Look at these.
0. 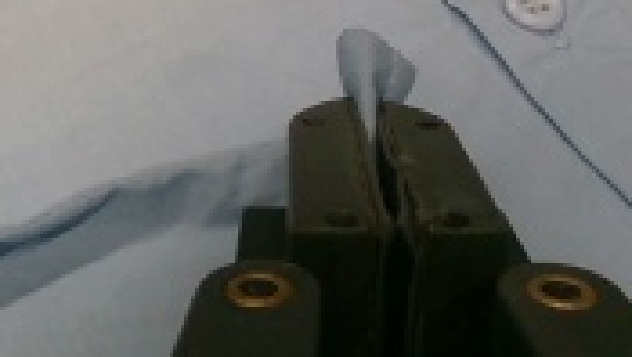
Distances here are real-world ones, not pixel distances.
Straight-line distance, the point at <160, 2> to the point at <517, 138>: 71 millimetres.
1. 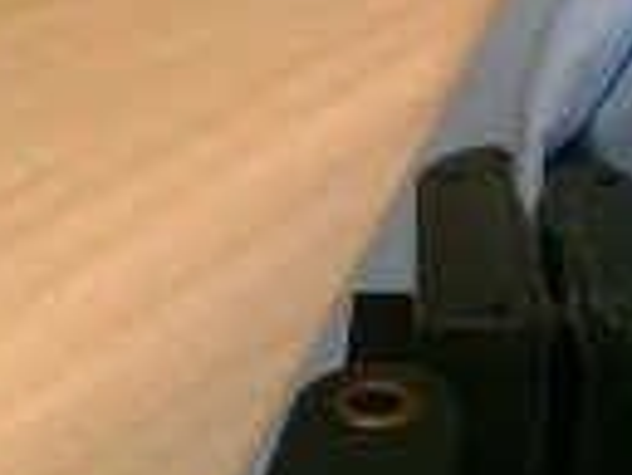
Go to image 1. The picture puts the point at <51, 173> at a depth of 200 millimetres.
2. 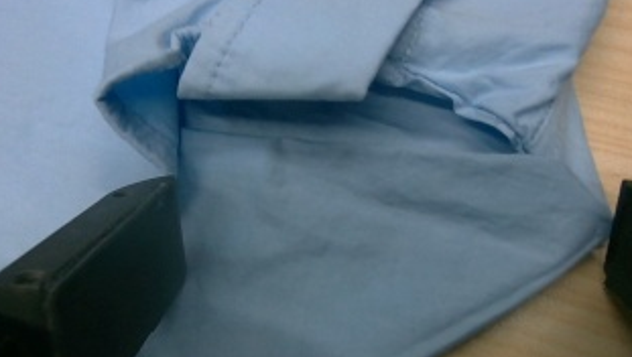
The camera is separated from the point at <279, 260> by 98 millimetres.
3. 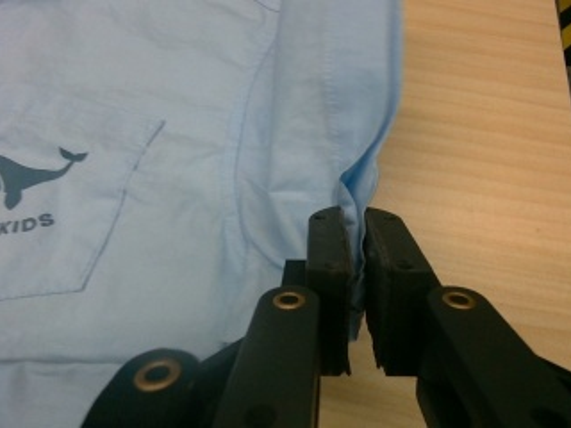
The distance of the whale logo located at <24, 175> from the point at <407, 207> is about 151 millimetres.
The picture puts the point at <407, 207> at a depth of 155 millimetres.
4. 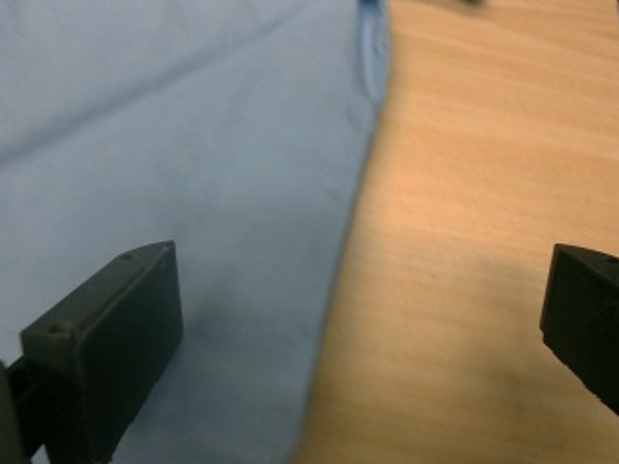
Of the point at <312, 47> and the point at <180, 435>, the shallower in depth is the point at <180, 435>.
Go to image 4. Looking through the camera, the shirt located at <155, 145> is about 136 millimetres away.
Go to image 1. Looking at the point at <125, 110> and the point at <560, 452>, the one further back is the point at <125, 110>.
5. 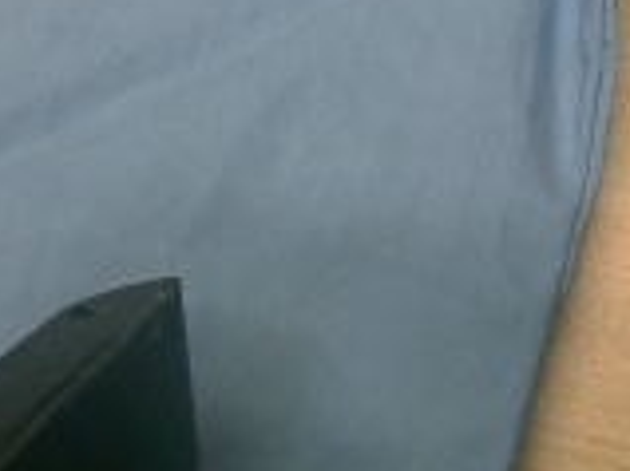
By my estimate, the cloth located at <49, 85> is 138 millimetres from the camera.
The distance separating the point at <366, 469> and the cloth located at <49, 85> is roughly 76 millimetres.
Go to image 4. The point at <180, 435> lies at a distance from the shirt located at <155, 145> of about 86 millimetres.
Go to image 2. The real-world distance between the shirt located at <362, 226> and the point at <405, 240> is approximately 10 millimetres.
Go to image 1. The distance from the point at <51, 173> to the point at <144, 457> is 59 millimetres.
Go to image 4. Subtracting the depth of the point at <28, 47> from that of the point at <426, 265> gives -32 millimetres.
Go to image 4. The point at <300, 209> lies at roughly 126 millimetres from the camera.
